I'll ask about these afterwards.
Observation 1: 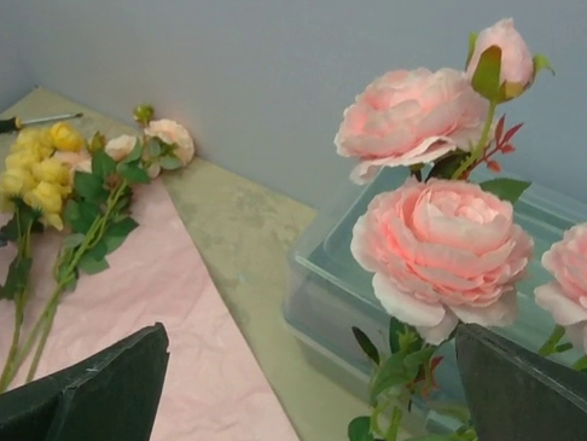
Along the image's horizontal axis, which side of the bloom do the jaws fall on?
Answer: Left.
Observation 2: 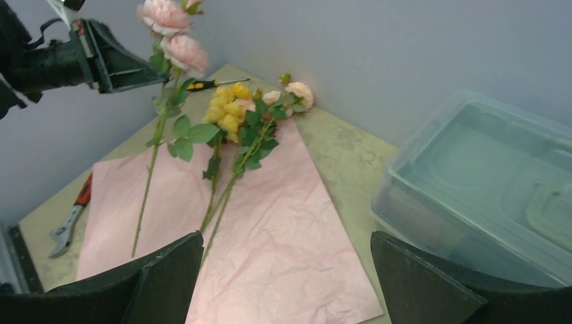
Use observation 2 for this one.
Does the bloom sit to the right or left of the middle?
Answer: Left.
